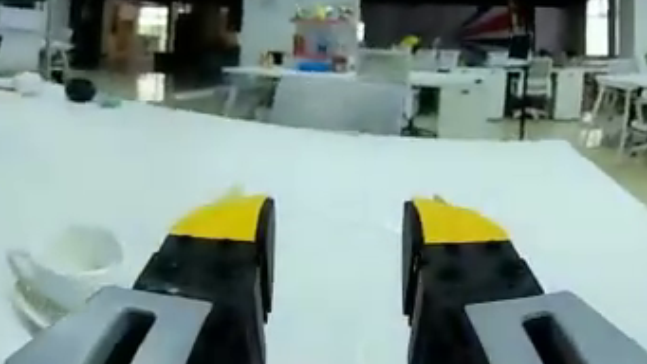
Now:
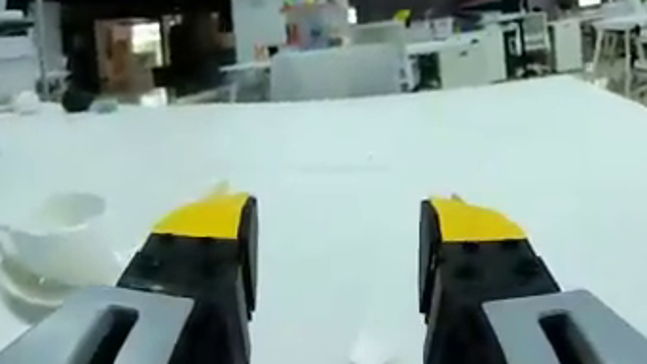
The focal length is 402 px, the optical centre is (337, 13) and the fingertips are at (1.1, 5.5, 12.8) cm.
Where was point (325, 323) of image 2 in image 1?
out of view
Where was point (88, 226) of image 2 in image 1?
[107, 271]
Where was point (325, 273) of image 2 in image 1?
[314, 327]
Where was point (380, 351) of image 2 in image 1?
out of view
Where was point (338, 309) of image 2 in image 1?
[324, 363]
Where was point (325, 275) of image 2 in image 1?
[314, 329]
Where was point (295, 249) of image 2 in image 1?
[288, 297]
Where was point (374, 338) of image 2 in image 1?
out of view
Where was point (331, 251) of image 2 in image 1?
[320, 304]
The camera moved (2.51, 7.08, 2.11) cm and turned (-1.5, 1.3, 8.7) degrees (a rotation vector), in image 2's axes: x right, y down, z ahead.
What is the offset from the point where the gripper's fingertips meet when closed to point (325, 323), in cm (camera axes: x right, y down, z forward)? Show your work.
In image 1: out of view, so can't triangulate
Depth by eye ≈ 20.9 cm
Right of the camera ≈ -0.8 cm
Down from the camera ≈ 20.7 cm
Offset = (right, down, depth) − fingertips = (-0.8, 20.7, 20.9) − (1.1, 5.5, 12.8) = (-1.9, 15.2, 8.1) cm
Is that point where the fingertips would close? no
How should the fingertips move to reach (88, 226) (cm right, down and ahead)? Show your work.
In image 1: (107, 271)
Lens distortion: too large to triangulate
Depth by eye ≈ 22.6 cm
Right of the camera ≈ -18.7 cm
Down from the camera ≈ 16.0 cm
Offset = (right, down, depth) − fingertips = (-18.7, 16.0, 22.6) − (1.1, 5.5, 12.8) = (-19.8, 10.5, 9.8) cm
Is that point where the fingertips would close? no
